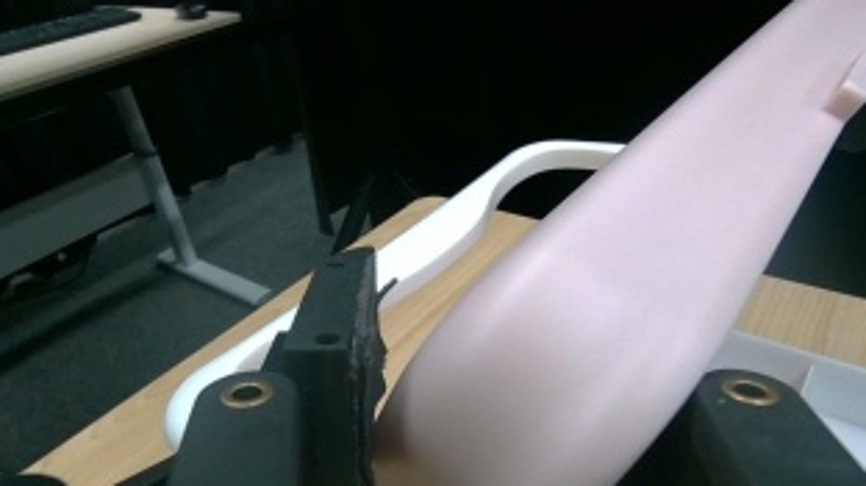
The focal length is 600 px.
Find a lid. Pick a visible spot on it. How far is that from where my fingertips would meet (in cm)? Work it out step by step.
Where the fingertips would meet: at (451, 287), depth ≈ 10.8 cm
Lid: at (612, 284), depth ≈ 8.4 cm
Forward = object depth − fingertip depth = 8.4 − 10.8 = -2.4 cm
Right of the fingertips ≈ 2.1 cm
Down from the fingertips ≈ 0.1 cm
Straight-line distance = √(forward² + right² + down²) = √((-2.4)² + 2.1² + 0.1²) = 3.2 cm
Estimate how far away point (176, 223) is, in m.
1.785
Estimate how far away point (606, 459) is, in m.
0.077
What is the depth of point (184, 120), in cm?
221.8
